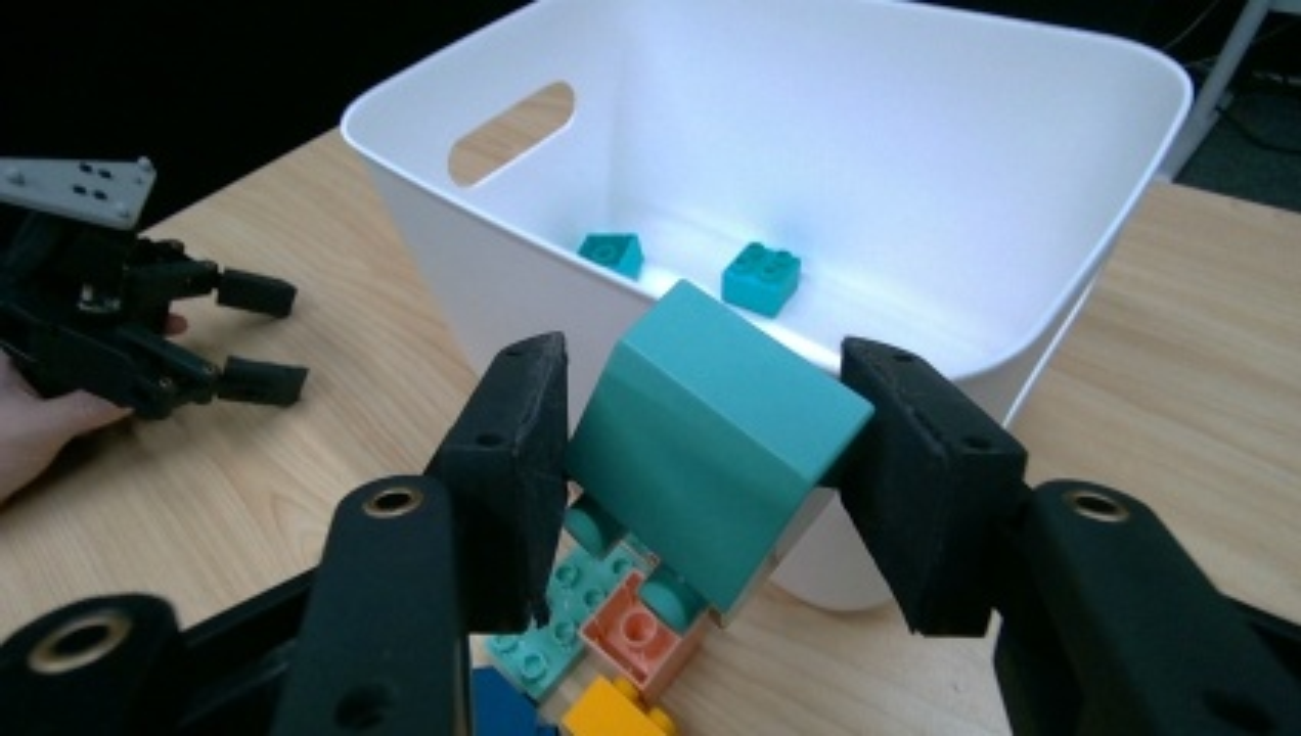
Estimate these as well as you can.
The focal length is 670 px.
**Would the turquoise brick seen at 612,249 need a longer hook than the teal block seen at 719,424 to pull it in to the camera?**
Yes

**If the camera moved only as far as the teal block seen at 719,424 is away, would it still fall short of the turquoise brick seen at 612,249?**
Yes

